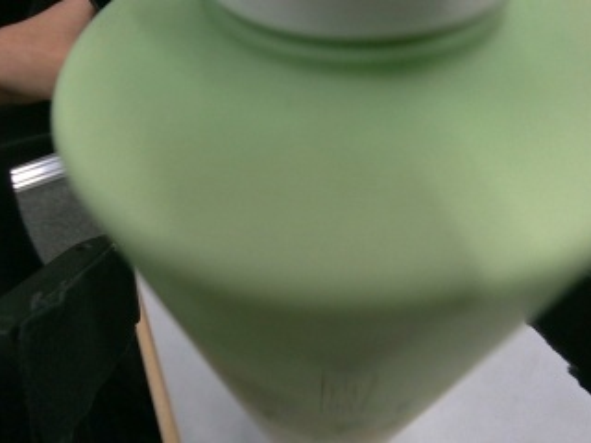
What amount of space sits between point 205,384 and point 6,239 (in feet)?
1.093

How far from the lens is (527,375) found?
0.650 feet

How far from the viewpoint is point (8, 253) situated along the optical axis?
42.4 centimetres

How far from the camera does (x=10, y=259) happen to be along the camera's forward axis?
430 mm

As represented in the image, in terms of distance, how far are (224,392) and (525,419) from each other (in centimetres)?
14.5

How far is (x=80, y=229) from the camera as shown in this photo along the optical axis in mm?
1173

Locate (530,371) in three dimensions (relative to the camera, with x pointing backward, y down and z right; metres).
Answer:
(-0.199, 0.075, 0.117)

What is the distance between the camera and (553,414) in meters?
0.187

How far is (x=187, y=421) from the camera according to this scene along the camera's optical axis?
0.642ft

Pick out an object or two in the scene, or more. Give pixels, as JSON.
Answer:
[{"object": "green bottle", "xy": [366, 213]}]

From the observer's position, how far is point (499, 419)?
7.39 inches

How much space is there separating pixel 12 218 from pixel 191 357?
30.6 centimetres

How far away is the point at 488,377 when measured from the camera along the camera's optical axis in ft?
0.652

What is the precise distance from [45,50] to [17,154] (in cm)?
10.1

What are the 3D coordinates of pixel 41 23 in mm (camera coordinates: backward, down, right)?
(-284, -142, -181)
